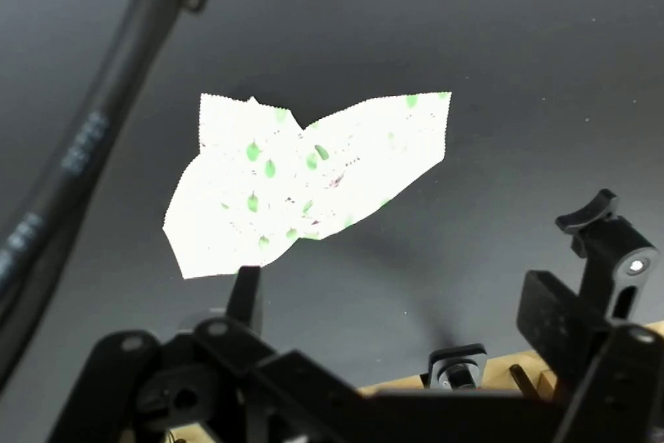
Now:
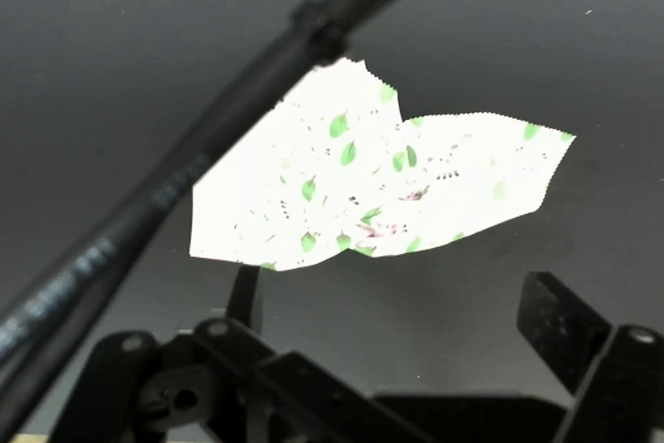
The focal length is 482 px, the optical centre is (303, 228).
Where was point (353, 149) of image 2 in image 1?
[272, 164]
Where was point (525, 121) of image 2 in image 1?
[403, 95]
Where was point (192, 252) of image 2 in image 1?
[184, 276]
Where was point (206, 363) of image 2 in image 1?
on the gripper
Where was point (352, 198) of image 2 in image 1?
[288, 199]
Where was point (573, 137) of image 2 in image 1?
[449, 93]
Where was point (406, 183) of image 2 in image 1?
[323, 175]
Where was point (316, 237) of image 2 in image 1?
[270, 238]
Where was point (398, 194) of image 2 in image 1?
[322, 185]
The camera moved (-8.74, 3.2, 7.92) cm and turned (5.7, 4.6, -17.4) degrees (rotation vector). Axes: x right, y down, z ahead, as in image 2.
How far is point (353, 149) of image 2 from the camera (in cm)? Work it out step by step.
Match in image 1: (272, 164)
Lens distortion: small
Without the rotation = (272, 164) rotated by (-5.7, -4.6, 17.4) degrees = (247, 199)
Disparity in x = 247 − 353 = -106 px
Pixels from centre = 247 − 303 = -56 px
Depth = (focal length × move right − pixels from centre × move ahead) ÷ disparity = (482 × (-8.74) − (-56) × 7.92) ÷ (-106) = (-4212.68 − (-443.52)) ÷ (-106) = -3769.16 ÷ (-106) = 35.6 cm
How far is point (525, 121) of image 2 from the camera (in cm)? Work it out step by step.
Match in image 1: (403, 95)
Lens distortion: small
Without the rotation = (403, 95) rotated by (-5.7, -4.6, 17.4) degrees = (389, 175)
Disparity in x = 389 − 525 = -136 px
Pixels from centre = 389 − 303 = 86 px
Depth = (focal length × move right − pixels from centre × move ahead) ÷ disparity = (482 × (-8.74) − 86 × 7.92) ÷ (-136) = (-4212.68 − 681.12) ÷ (-136) = -4893.8 ÷ (-136) = 36.0 cm
